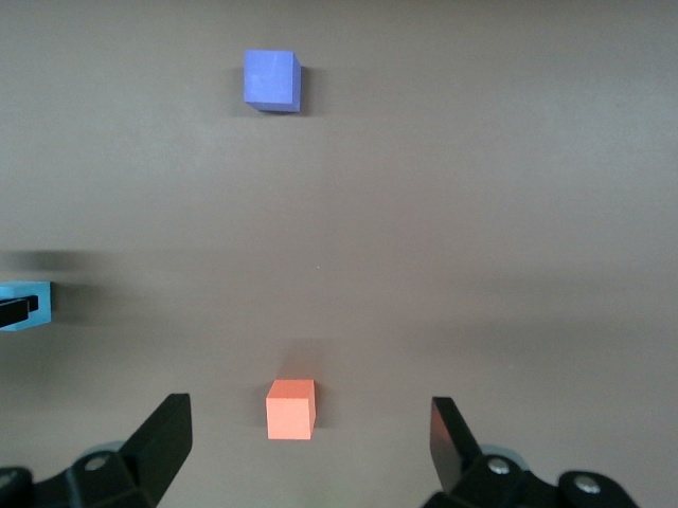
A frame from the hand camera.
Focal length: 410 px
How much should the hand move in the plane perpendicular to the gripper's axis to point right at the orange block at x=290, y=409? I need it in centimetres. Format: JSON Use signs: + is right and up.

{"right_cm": -5.7, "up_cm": -20.1}

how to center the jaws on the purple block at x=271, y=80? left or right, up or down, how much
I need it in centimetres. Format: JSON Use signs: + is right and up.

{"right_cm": -7.1, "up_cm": 23.2}

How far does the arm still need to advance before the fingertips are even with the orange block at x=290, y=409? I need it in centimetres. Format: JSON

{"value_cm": 38.7}

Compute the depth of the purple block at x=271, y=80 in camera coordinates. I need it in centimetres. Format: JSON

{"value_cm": 49.5}

